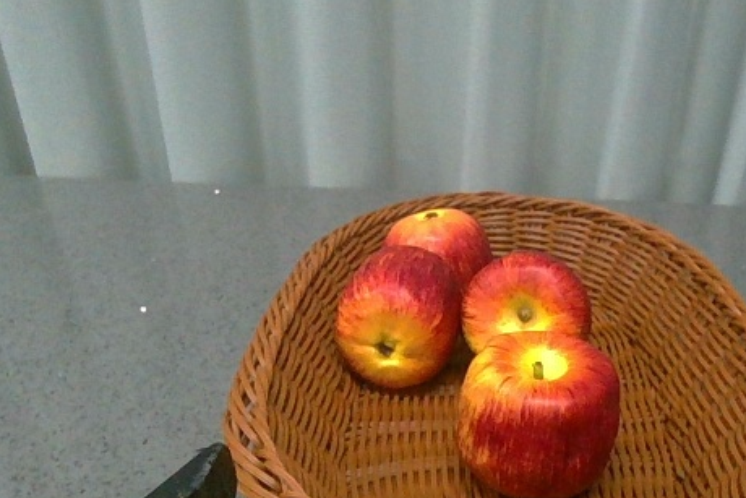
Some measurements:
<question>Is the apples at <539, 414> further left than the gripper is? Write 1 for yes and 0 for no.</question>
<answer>0</answer>
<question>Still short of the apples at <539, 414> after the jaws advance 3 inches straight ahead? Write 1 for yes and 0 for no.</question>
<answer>1</answer>
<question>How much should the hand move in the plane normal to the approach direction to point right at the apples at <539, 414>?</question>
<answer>right: 1.2 inches and down: 3.3 inches</answer>
